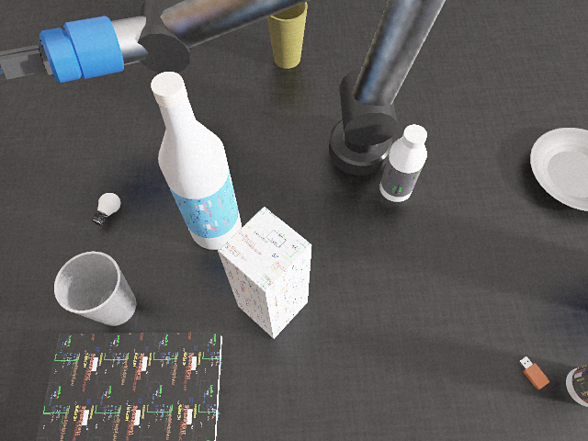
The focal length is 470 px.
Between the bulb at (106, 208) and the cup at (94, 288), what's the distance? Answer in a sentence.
The direct distance between the bulb at (106, 208) and the cup at (94, 288) works out to 126 millimetres.
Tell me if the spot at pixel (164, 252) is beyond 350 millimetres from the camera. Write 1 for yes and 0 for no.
1
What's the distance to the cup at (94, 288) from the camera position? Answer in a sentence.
The estimated depth of the cup at (94, 288) from the camera is 633 millimetres.
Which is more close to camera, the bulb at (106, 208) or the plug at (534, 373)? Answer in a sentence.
Between the bulb at (106, 208) and the plug at (534, 373), the one more in the foreground is the plug.
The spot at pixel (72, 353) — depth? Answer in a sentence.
The range from the camera to the spot at pixel (72, 353) is 601 millimetres.
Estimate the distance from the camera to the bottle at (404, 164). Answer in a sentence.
The bottle at (404, 164) has a depth from the camera of 641 millimetres.
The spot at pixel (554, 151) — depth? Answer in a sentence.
Relative to the camera, the spot at pixel (554, 151) sits at a depth of 761 millimetres.
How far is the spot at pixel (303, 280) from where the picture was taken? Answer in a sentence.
The camera is separated from the spot at pixel (303, 280) by 554 millimetres.
